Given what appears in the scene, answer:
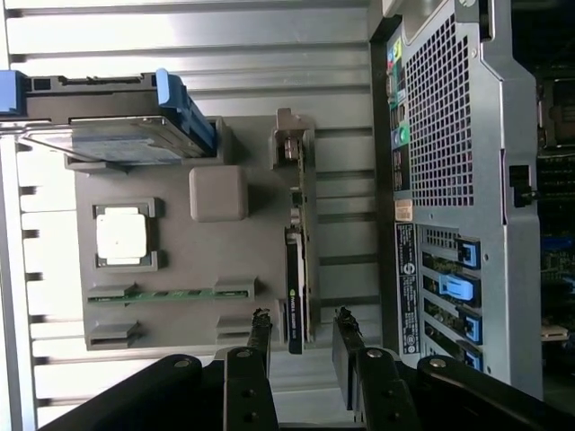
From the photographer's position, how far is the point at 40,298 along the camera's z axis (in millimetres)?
328

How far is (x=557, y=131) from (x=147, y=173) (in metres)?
0.369

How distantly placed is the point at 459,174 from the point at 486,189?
0.028m

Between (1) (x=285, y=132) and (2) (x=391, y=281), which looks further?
(2) (x=391, y=281)

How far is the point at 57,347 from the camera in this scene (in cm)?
33.0

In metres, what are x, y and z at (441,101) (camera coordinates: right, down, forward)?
(0.098, -0.075, 0.222)

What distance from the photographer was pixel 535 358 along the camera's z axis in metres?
0.167

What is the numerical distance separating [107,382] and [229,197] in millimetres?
263

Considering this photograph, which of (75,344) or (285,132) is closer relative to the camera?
(285,132)

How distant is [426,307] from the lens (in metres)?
0.307

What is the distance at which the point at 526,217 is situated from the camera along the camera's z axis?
0.164 metres

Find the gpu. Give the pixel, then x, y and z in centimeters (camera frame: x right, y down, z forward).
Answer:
[296, 268], at (0.7, 3.5, 25.1)

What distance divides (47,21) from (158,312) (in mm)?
286

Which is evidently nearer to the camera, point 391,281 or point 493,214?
point 493,214

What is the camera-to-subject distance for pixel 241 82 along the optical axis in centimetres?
32.5

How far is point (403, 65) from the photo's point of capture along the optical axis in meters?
0.275

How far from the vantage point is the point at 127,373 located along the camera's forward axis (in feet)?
1.087

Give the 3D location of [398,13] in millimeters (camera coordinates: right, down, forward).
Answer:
(85, -158, 268)
